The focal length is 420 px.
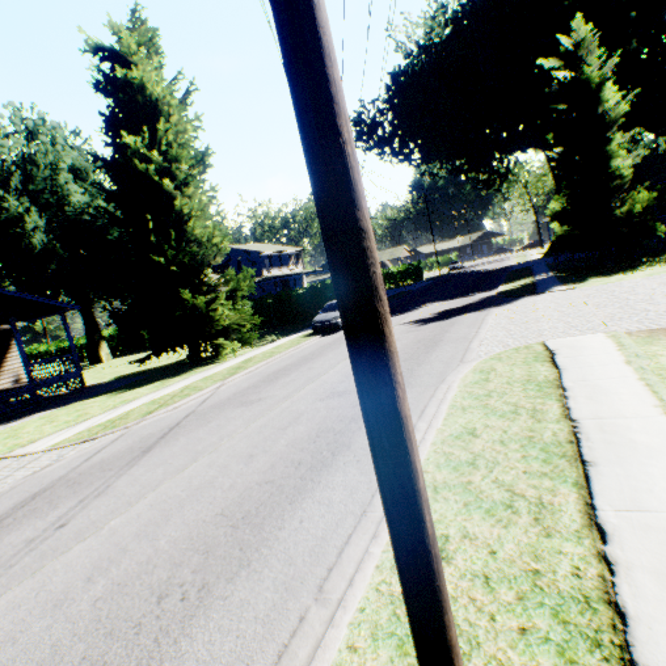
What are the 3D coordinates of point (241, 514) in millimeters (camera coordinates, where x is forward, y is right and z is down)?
(5782, -1243, 2492)

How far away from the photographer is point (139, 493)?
23.9ft

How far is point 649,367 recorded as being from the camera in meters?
7.64

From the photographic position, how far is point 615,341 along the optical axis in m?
9.40

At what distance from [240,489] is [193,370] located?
616 inches

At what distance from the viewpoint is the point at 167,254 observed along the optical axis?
21377 millimetres

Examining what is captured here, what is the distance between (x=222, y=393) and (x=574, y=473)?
1129cm

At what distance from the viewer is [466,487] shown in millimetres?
4975

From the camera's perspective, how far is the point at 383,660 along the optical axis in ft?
9.92

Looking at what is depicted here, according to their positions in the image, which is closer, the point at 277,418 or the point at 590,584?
the point at 590,584

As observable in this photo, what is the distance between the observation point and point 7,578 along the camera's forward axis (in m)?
5.53

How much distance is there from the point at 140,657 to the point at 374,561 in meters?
2.21

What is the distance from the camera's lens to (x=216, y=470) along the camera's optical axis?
7537 millimetres

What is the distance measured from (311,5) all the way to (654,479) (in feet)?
17.0

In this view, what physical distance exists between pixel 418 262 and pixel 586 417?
187 ft

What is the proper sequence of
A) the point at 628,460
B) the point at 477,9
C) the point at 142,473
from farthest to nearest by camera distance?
the point at 477,9
the point at 142,473
the point at 628,460

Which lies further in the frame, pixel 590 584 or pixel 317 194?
pixel 590 584

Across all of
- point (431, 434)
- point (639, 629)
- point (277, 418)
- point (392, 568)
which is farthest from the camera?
point (277, 418)

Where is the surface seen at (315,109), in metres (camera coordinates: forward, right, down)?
(1.62, -0.07, -0.86)

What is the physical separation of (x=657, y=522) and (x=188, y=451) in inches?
312

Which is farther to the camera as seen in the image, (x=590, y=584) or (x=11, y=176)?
(x=11, y=176)

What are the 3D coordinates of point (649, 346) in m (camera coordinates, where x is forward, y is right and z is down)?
(8.81, 6.75, 0.30)

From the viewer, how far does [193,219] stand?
21079 mm
